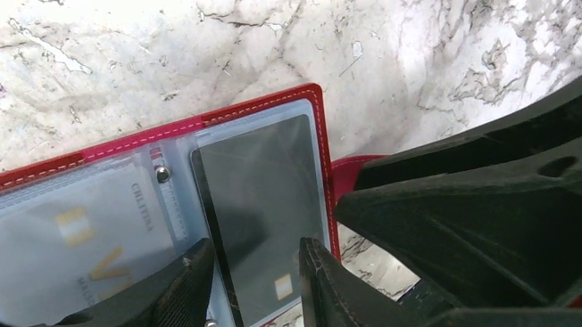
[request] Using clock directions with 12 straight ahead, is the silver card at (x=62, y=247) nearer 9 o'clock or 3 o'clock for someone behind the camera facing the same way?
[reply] 9 o'clock
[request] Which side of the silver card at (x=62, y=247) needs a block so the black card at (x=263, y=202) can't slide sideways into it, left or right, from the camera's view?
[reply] right
